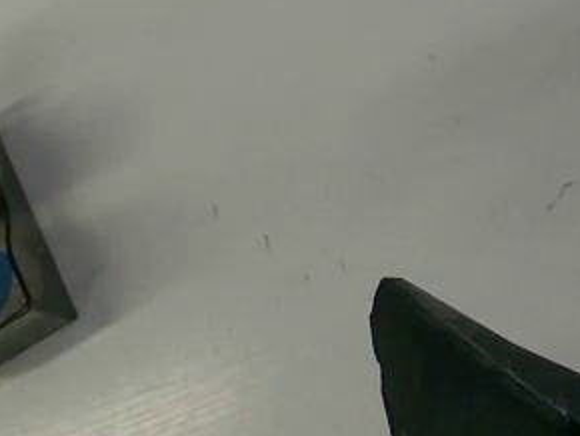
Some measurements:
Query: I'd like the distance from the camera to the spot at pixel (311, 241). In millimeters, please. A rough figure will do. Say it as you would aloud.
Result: Four hundred thirty-eight millimetres
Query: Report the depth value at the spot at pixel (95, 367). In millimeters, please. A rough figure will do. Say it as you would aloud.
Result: Four hundred forty-six millimetres
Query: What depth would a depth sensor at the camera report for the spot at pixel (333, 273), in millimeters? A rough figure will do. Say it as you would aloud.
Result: Four hundred thirty-two millimetres
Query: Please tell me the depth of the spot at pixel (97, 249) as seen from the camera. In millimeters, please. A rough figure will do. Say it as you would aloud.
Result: Four hundred sixty-two millimetres
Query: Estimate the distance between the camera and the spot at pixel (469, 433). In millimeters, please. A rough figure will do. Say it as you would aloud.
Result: One hundred six millimetres
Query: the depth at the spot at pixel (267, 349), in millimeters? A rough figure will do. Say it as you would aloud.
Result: Four hundred twenty-nine millimetres
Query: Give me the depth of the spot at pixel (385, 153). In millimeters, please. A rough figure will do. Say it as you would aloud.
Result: Four hundred forty-one millimetres
